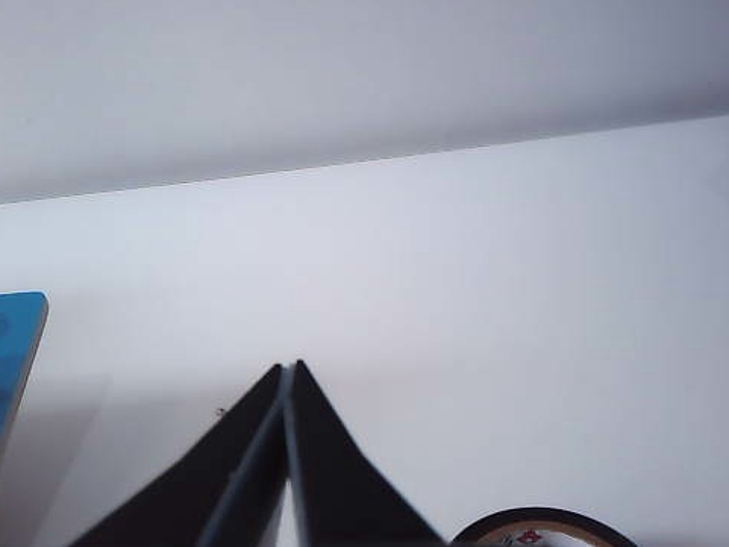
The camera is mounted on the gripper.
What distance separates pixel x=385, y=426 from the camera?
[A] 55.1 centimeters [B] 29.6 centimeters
B
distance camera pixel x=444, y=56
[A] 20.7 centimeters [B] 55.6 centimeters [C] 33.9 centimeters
B
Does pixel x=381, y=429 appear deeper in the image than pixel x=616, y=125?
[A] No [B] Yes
A
